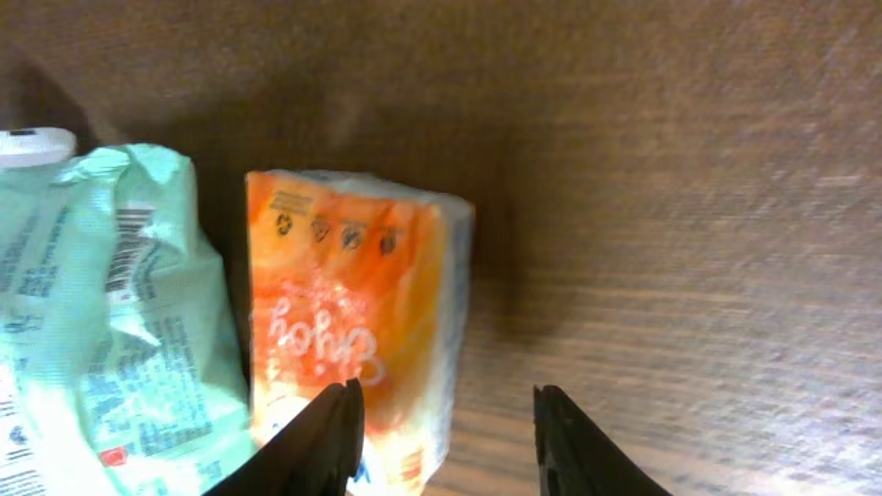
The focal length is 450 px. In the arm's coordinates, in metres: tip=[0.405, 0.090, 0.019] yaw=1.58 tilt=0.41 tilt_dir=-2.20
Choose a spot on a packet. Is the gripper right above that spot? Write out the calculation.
Packet: at (360, 240)
Where the gripper would land: (448, 392)
Error right in the picture ≈ -0.017 m
Error up in the picture ≈ 0.035 m
Picture right, in the arm's axes = (cos(yaw), sin(yaw)) = (cos(1.58), sin(1.58)) = (-0.009, 1.000)
Picture up, in the arm's axes = (-sin(yaw), cos(yaw)) = (-1.000, -0.009)
Move = error right × picture right + error up × picture up = -0.017 × (-0.009, 1.000) + 0.035 × (-1.000, -0.009) = (-0.035, -0.017) m
New position = tip + move = (0.405, 0.090) + (-0.035, -0.017) = (0.370, 0.073) m
Distance to move = √((-0.035)² + (-0.017)²) = 0.039 m
Lined up (within 0.02 m)? 0.039 ≥ 0.02, so no
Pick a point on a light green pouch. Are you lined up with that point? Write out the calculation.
Light green pouch: at (124, 404)
Where the gripper would land: (448, 392)
Error right in the picture ≈ -0.085 m
Error up in the picture ≈ -0.012 m
Picture right, in the arm's axes = (cos(yaw), sin(yaw)) = (cos(1.58), sin(1.58)) = (-0.009, 1.000)
Picture up, in the arm's axes = (-sin(yaw), cos(yaw)) = (-1.000, -0.009)
Move = error right × picture right + error up × picture up = -0.085 × (-0.009, 1.000) + (-0.012) × (-1.000, -0.009) = (0.013, -0.085) m
New position = tip + move = (0.405, 0.090) + (0.013, -0.085) = (0.418, 0.005) m
Distance to move = √(0.013² + (-0.085)²) = 0.086 m
Lined up (within 0.02 m)? 0.086 ≥ 0.02, so no
